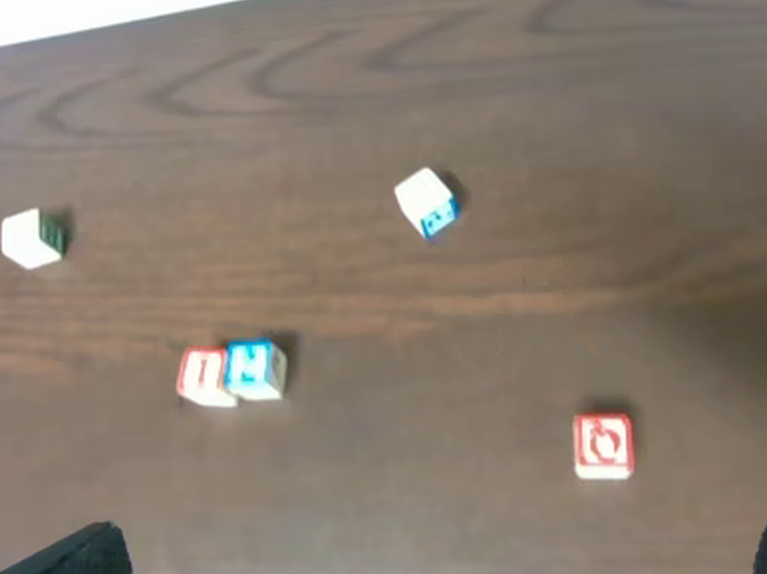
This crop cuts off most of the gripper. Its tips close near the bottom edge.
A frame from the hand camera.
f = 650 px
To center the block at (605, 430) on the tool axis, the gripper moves 0.096 m right and 0.131 m down.
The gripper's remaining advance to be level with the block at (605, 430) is 0.242 m.
